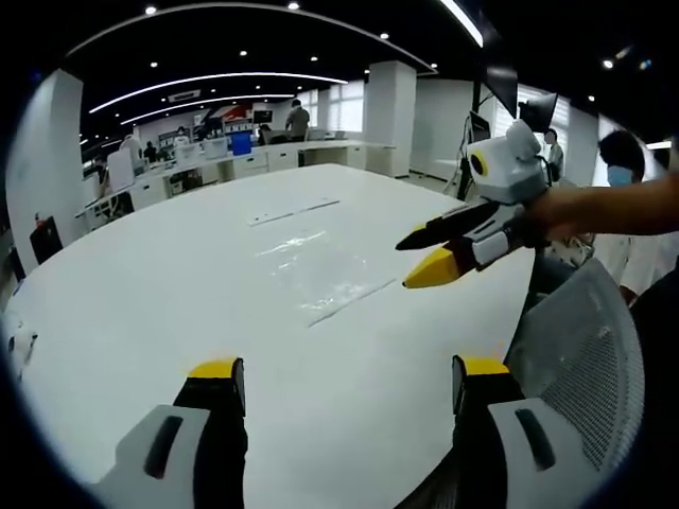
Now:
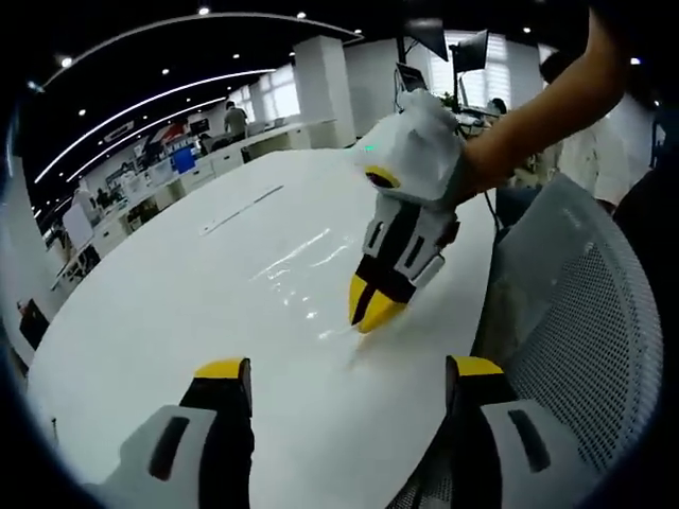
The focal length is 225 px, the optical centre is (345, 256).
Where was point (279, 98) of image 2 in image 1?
[345, 111]
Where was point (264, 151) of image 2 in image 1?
[320, 159]
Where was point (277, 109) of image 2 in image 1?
[340, 122]
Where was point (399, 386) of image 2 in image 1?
[414, 417]
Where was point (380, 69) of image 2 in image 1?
[446, 108]
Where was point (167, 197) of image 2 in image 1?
[214, 174]
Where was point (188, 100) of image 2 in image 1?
[257, 87]
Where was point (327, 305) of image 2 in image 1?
[365, 329]
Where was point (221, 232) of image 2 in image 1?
[270, 228]
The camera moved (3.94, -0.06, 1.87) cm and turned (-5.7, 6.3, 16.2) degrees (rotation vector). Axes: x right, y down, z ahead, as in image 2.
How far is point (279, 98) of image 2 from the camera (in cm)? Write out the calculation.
In image 1: (345, 111)
Lens distortion: too large to triangulate
Depth by eye ≈ 433.6 cm
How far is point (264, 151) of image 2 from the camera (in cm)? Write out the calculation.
In image 1: (320, 159)
Lens distortion: too large to triangulate
Depth by eye ≈ 285.9 cm
